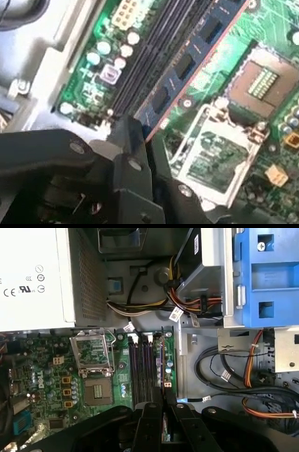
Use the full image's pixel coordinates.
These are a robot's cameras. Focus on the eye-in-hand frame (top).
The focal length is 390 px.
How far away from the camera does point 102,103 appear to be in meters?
0.27

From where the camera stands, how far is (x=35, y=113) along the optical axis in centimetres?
28.2

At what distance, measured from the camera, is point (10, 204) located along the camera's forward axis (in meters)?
0.09

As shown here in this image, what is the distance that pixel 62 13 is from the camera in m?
0.26

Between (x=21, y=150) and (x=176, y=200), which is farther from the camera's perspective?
(x=176, y=200)

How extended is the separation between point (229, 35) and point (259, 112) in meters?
0.06

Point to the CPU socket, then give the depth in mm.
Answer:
(266, 85), 273 mm

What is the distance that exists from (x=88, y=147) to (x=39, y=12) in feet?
0.54

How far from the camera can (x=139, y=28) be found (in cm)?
24.8

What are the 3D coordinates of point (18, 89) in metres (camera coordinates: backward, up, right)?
(-0.261, 0.015, -0.089)

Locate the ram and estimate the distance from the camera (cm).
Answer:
(212, 30), 15.2 cm

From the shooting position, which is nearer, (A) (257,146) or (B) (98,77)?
(B) (98,77)

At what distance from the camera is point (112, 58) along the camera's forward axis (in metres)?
0.26

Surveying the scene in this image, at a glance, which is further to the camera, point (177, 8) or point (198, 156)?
point (198, 156)

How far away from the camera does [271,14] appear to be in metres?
0.26

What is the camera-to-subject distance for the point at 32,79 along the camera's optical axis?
277 mm

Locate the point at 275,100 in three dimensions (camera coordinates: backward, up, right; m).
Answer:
(-0.276, 0.008, 0.086)

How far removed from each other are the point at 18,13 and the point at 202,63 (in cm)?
16.4

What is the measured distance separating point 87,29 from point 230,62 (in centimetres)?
9.7
